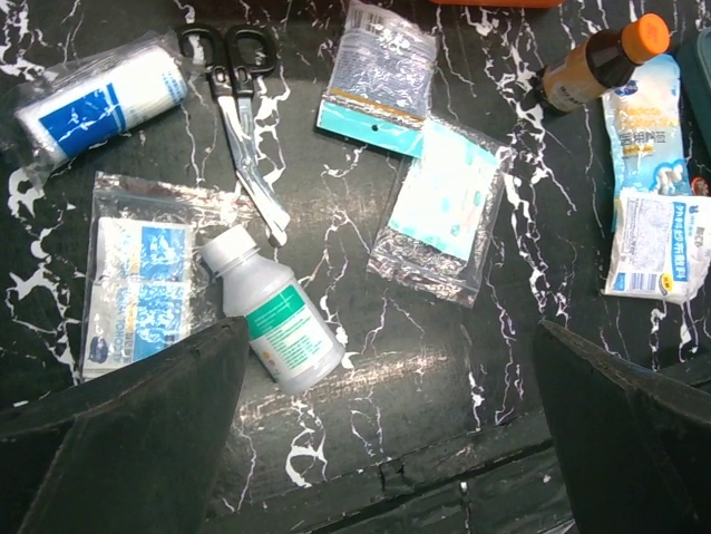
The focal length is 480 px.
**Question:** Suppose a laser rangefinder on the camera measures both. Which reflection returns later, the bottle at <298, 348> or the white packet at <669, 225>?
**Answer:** the white packet

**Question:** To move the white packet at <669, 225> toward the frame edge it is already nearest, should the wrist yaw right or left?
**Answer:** left

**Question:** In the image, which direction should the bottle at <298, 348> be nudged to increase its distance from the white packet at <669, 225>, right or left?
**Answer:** left

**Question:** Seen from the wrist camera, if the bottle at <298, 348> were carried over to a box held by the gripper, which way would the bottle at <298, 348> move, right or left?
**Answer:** right

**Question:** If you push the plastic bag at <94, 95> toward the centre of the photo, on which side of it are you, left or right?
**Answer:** left

